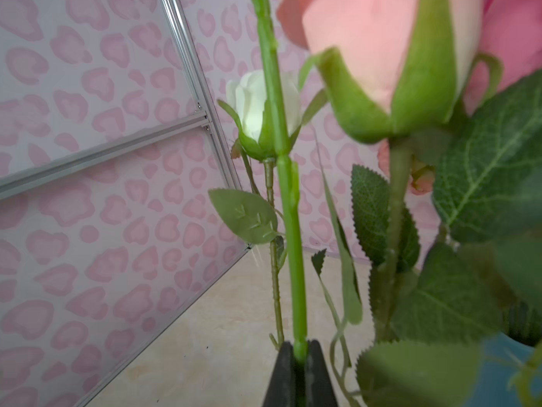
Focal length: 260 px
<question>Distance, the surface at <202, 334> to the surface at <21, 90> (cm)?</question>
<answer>55.5</answer>
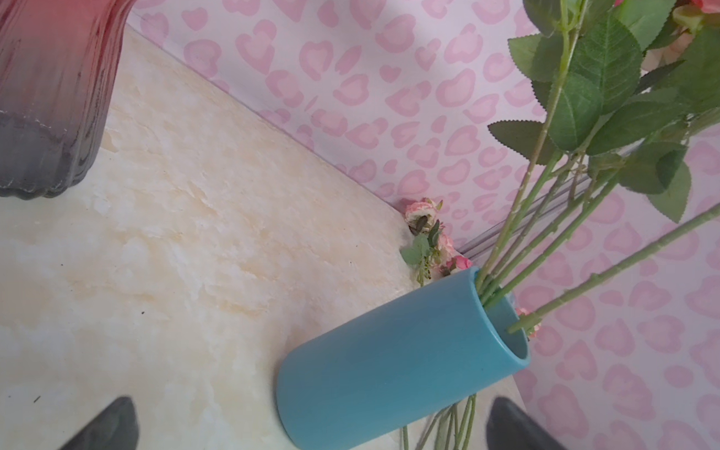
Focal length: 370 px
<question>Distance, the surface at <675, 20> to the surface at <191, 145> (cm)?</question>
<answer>46.5</answer>
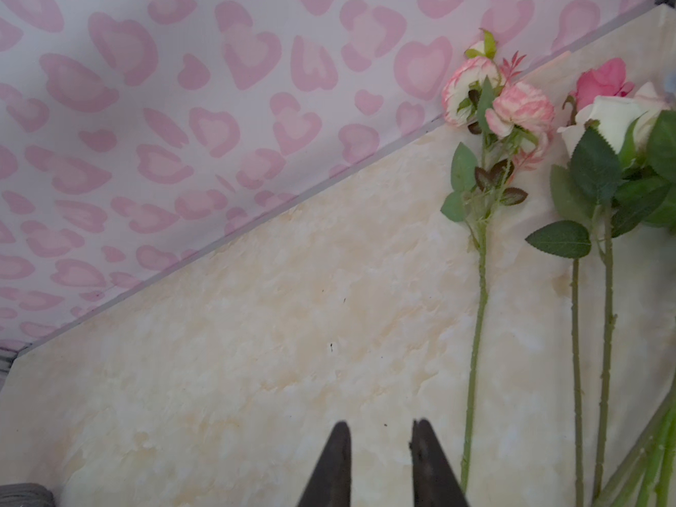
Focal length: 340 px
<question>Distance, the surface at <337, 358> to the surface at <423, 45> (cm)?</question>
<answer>34.5</answer>
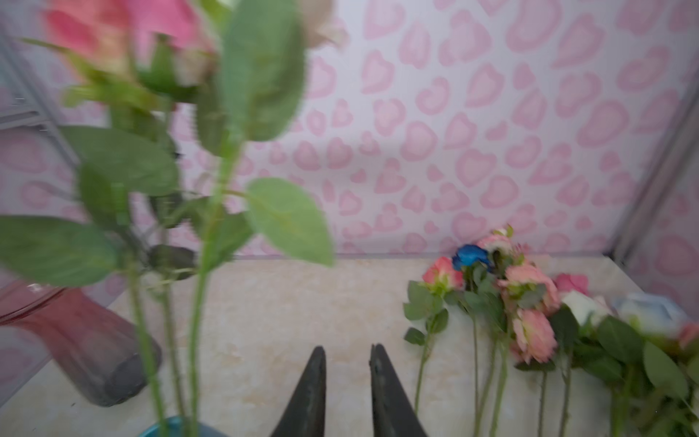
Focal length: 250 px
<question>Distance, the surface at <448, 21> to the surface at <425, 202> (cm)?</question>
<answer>29.8</answer>
